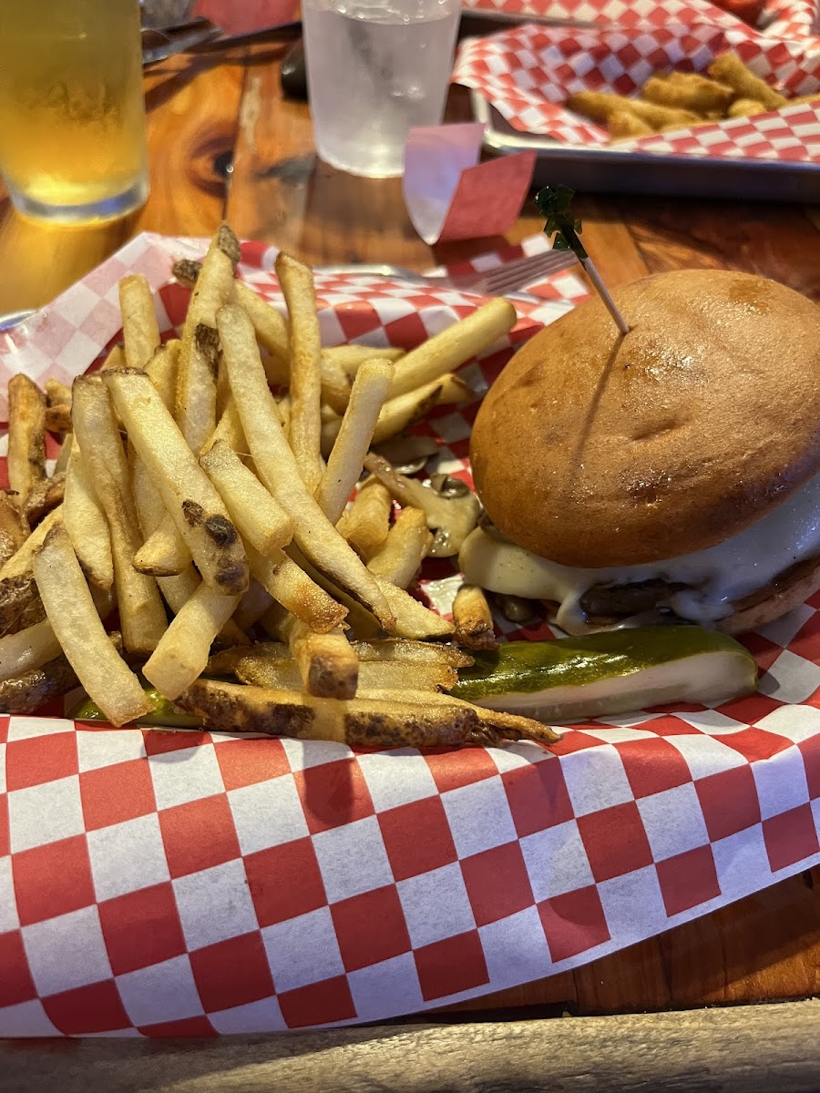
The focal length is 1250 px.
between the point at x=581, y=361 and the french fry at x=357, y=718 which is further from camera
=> The point at x=581, y=361.
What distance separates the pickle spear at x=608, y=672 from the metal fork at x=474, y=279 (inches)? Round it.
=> Best guess: 10 in.
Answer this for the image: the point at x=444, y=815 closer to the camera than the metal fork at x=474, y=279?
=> Yes
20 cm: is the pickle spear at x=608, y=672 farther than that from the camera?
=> Yes
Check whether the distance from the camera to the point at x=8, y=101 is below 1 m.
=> Yes
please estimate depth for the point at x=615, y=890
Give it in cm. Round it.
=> The point at x=615, y=890 sits about 30 cm away.
